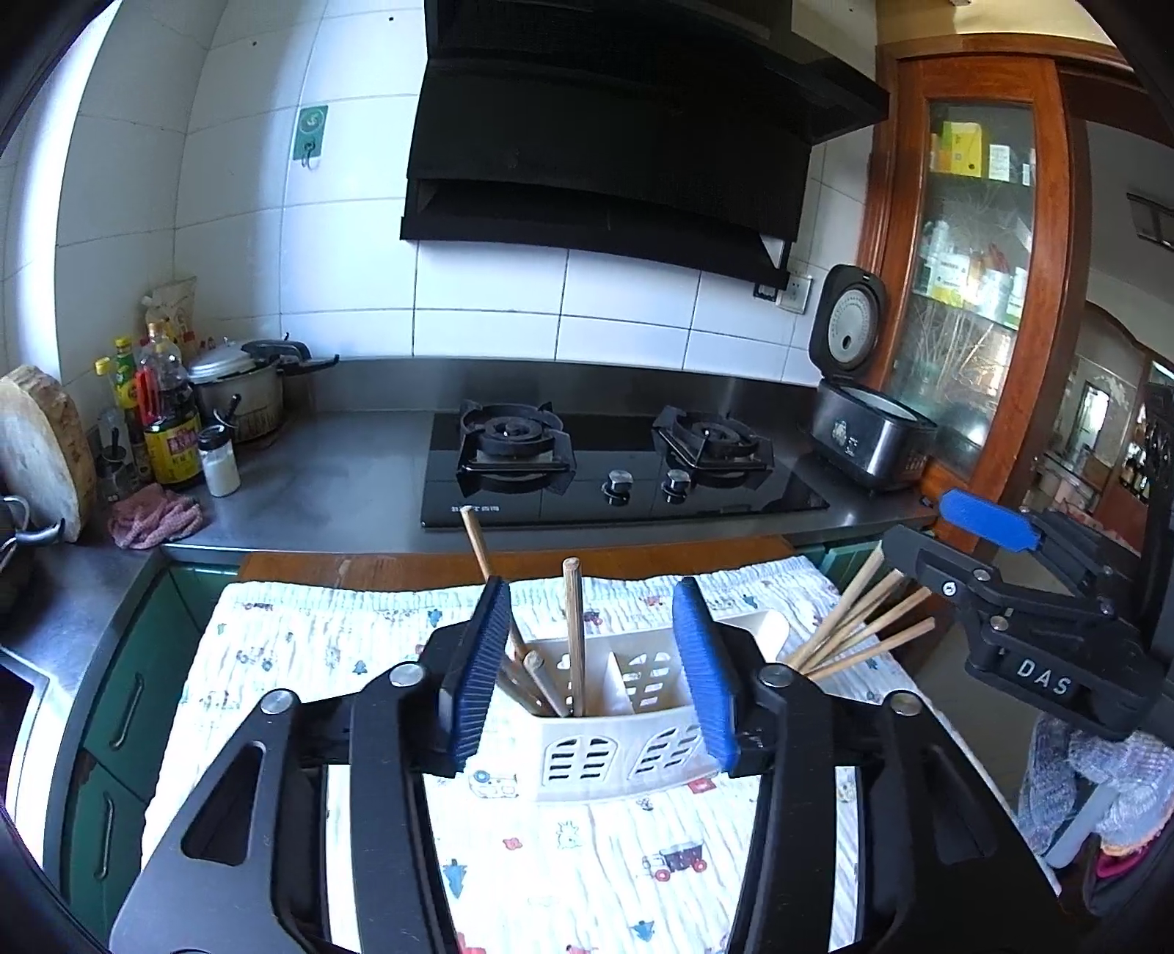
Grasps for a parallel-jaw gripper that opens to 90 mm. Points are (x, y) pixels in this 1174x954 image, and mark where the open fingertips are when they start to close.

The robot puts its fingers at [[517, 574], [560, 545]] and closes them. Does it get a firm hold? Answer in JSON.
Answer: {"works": false, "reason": "misses"}

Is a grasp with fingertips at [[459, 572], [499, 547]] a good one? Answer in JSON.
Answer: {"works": true}

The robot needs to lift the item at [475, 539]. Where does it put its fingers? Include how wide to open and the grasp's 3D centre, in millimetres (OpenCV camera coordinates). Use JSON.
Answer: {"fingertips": [[462, 569], [492, 547]], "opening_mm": 28, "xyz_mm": [-66, 48, 251]}

